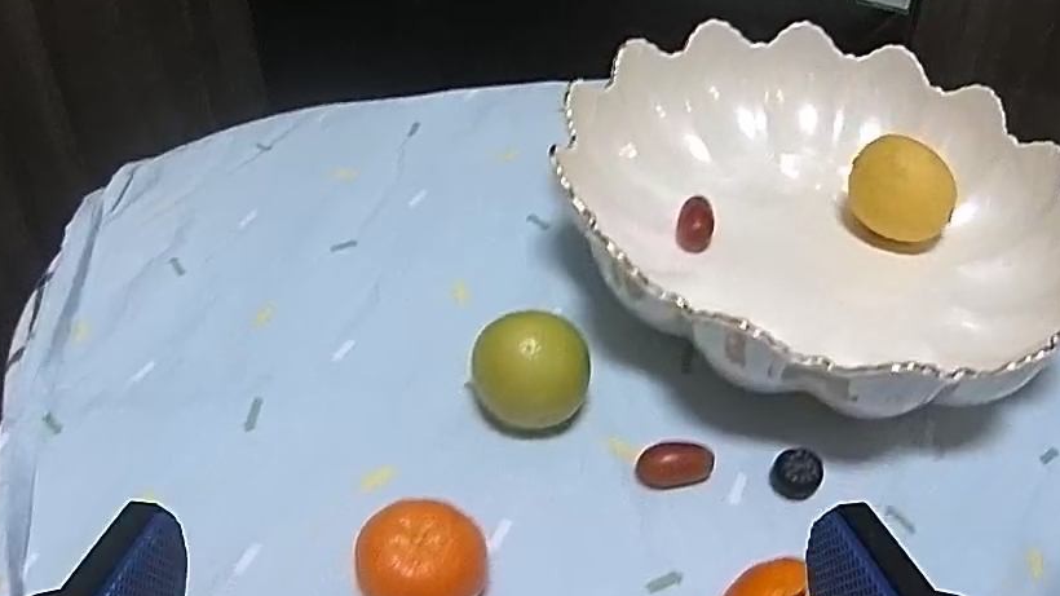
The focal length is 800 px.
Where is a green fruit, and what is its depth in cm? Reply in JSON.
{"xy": [529, 370], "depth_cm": 30.5}
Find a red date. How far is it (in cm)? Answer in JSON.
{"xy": [694, 223], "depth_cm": 39.0}
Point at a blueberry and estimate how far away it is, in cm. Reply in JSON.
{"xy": [795, 471], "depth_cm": 29.5}
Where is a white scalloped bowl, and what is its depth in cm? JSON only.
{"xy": [869, 314], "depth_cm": 36.1}
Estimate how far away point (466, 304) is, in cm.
38.3
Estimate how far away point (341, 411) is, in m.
0.33
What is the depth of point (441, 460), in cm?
31.6
